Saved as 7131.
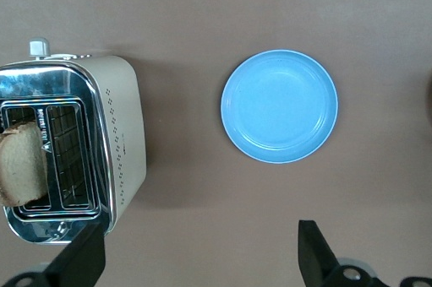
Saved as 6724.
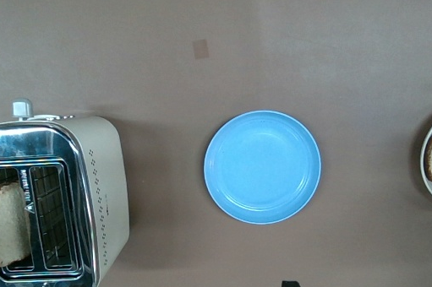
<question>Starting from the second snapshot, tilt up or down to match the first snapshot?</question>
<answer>down</answer>
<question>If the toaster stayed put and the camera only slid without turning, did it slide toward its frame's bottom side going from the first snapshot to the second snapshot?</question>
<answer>no</answer>
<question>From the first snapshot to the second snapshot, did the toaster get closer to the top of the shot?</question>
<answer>no</answer>
